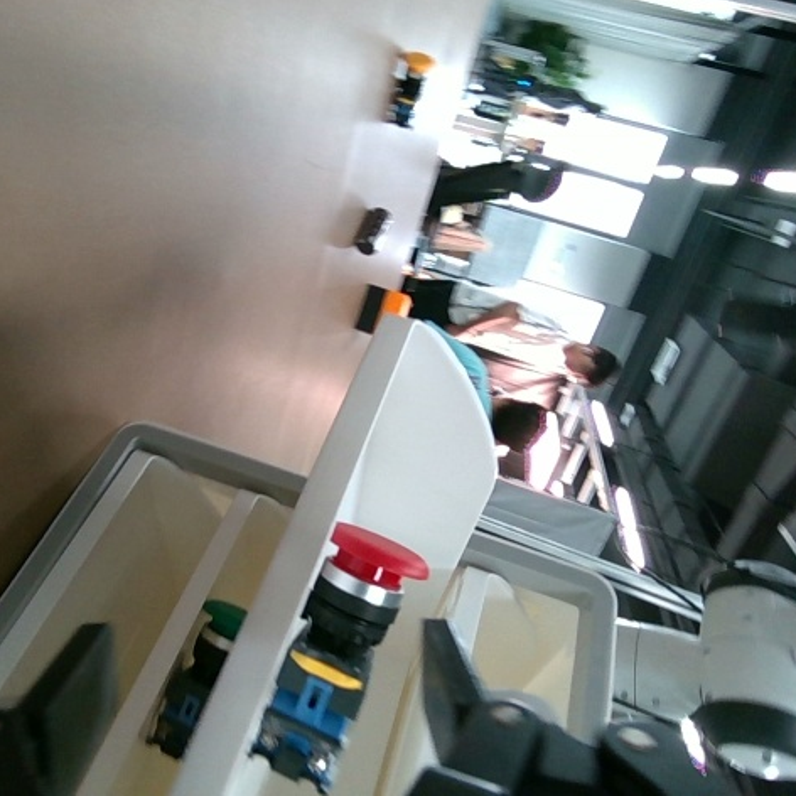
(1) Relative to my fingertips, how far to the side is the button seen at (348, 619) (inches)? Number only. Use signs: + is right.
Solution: +0.9
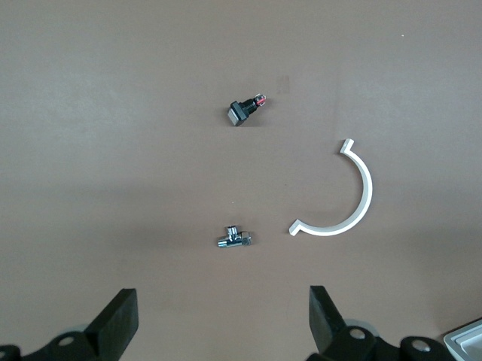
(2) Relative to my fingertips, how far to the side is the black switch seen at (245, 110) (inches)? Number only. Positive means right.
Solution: +0.5
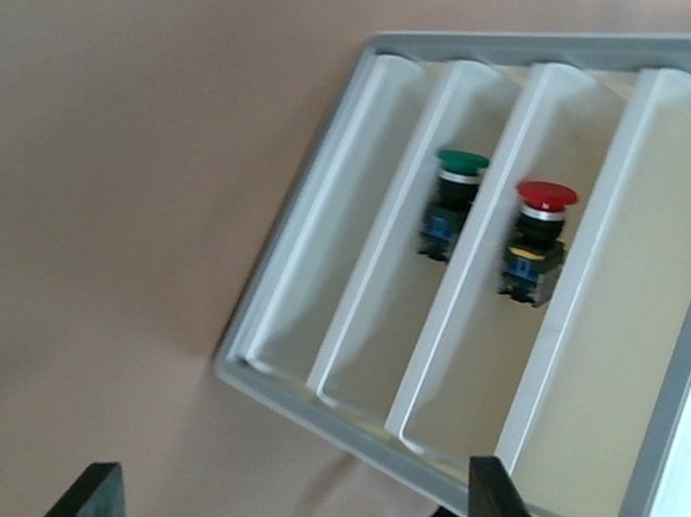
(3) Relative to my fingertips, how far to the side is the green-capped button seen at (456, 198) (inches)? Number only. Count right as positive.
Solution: +3.7
